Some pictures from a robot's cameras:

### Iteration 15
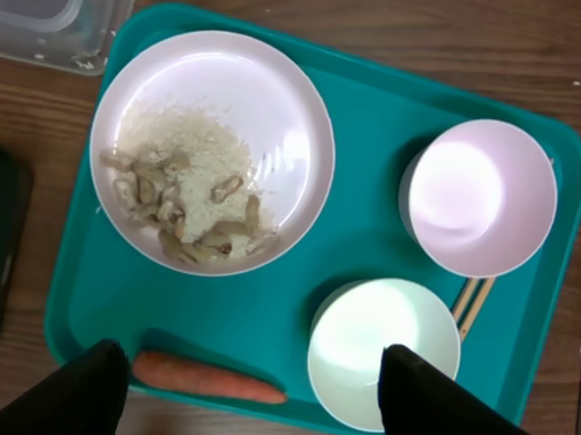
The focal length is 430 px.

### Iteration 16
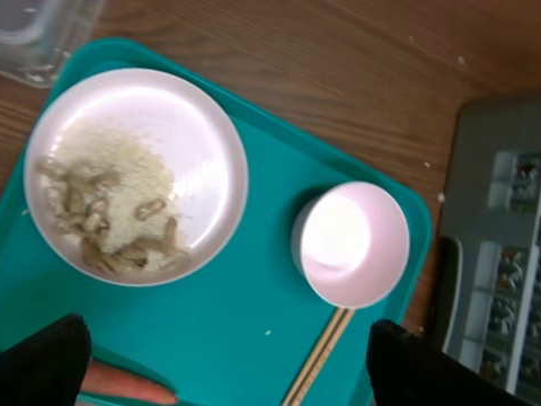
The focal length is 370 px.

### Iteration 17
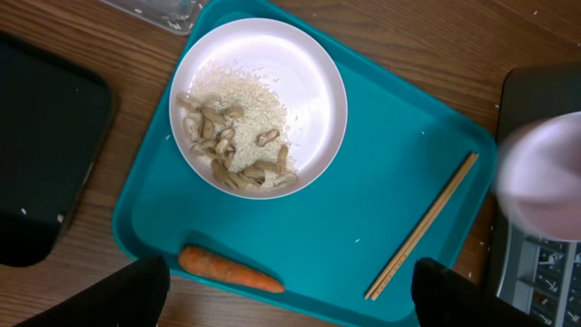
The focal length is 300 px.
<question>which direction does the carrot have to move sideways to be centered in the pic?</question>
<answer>Right</answer>
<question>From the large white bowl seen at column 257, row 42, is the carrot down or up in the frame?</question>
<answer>Down</answer>
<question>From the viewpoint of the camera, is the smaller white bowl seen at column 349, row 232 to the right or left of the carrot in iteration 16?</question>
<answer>Right</answer>
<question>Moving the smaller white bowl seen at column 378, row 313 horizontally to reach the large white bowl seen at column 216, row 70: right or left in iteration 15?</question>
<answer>Left</answer>
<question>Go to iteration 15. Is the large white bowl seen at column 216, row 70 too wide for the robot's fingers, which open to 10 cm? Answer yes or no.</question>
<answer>Yes</answer>
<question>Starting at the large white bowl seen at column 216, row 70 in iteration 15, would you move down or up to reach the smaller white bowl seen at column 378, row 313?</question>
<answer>Down</answer>
